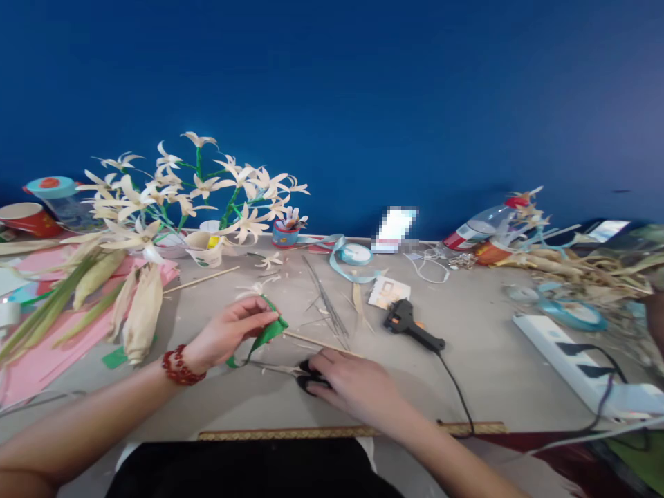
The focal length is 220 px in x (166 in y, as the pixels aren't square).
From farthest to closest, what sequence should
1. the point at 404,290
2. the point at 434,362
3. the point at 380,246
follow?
the point at 380,246 > the point at 404,290 > the point at 434,362

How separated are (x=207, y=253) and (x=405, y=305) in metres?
0.42

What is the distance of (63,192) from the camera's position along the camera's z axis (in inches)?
11.41

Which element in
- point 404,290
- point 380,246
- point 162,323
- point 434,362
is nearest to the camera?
point 162,323

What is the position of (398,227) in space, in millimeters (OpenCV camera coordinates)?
(151, -67, 562)

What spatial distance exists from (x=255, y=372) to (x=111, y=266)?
388 millimetres

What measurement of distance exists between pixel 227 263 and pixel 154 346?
0.779 feet

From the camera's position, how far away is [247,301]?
28.9cm

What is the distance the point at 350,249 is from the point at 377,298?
0.524 feet

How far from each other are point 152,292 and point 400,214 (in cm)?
56.2

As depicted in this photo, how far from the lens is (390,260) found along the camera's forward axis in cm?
60.7

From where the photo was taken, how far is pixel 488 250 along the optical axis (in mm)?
657

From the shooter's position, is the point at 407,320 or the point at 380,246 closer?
the point at 407,320

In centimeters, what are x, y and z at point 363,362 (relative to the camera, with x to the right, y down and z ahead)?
(4.1, 21.0, 32.3)

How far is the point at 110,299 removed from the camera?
12.68 inches

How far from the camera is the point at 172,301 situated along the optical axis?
359mm

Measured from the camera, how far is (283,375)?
333mm

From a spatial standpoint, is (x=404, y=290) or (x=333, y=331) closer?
(x=333, y=331)

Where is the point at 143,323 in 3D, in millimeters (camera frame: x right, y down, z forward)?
(-301, 162, 293)

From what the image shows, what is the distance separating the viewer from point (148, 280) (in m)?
0.34

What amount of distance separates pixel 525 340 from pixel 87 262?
35.11 inches

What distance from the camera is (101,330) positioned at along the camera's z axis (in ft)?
0.94
